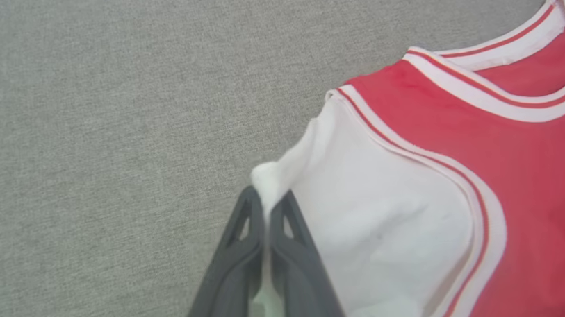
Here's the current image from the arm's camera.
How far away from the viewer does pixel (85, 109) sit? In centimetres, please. 21.3cm
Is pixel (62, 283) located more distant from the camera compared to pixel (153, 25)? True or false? false
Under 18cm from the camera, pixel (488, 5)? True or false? false
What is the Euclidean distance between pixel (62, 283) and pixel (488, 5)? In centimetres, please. 33.8cm
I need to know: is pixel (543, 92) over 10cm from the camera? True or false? true
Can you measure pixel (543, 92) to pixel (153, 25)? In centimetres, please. 26.8cm
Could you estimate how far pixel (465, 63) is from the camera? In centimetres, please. 22.5cm
